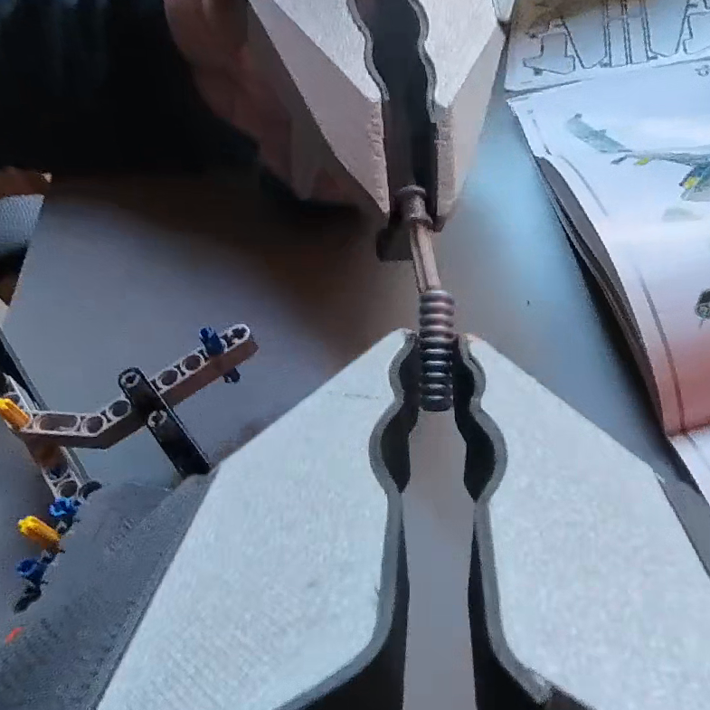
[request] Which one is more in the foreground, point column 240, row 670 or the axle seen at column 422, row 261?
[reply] point column 240, row 670
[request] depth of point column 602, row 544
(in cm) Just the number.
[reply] 8.1
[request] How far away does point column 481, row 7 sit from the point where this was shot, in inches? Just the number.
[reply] 7.6
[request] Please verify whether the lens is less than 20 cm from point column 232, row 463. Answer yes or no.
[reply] Yes.
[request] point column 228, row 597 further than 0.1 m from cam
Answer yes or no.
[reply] No.
